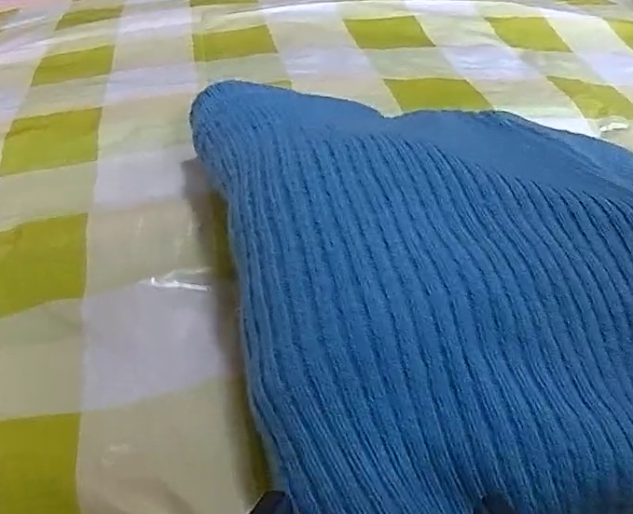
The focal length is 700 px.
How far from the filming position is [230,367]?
237 millimetres

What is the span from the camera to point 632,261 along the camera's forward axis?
206 mm

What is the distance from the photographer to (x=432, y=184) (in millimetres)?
225

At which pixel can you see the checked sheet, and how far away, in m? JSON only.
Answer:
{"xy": [6, 150], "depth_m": 0.354}

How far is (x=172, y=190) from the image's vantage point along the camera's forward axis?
1.048ft

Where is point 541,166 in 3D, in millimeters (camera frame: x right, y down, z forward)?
(83, -35, 248)

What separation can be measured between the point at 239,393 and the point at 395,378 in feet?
0.239

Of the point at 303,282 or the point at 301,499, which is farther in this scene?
the point at 303,282

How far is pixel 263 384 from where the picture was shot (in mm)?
182

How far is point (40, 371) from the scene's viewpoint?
236 millimetres

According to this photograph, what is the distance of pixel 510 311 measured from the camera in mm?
185

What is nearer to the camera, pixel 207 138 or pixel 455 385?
pixel 455 385

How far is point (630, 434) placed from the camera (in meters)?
0.164

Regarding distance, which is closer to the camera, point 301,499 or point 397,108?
point 301,499

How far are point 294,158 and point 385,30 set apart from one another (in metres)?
0.292

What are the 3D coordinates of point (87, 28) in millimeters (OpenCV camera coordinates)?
(-183, -185, 512)

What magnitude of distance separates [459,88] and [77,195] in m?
0.233

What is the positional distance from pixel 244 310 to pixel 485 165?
10.3 centimetres
